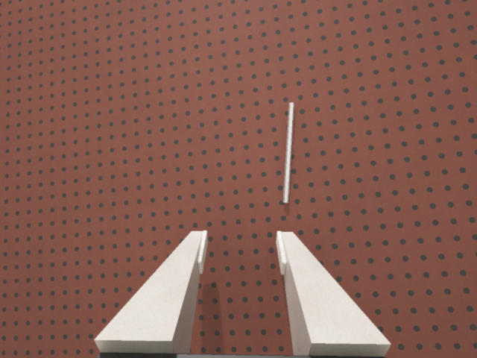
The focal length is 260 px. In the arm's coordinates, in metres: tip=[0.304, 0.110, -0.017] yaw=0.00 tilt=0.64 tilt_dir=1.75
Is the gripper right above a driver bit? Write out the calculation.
Driver bit: at (288, 153)
Going straight down, the gripper lands at: (243, 234)
Offset right in the image ≈ 0.029 m
Offset up in the image ≈ 0.052 m
Image right, in the arm's axes = (cos(yaw), sin(yaw)) = (cos(0.00), sin(0.00)) = (1.000, 0.000)
Image up, in the arm's axes = (-sin(yaw), cos(yaw)) = (0.000, 1.000)
Move = offset right × image right + offset up × image up = 0.029 × (1.000, 0.000) + 0.052 × (0.000, 1.000) = (0.029, 0.052) m
New position = tip + move = (0.304, 0.110) + (0.029, 0.052) = (0.333, 0.162) m
Distance to move = √(0.029² + 0.052²) = 0.060 m
Lined up (within 0.02 m)? 0.060 ≥ 0.02, so no
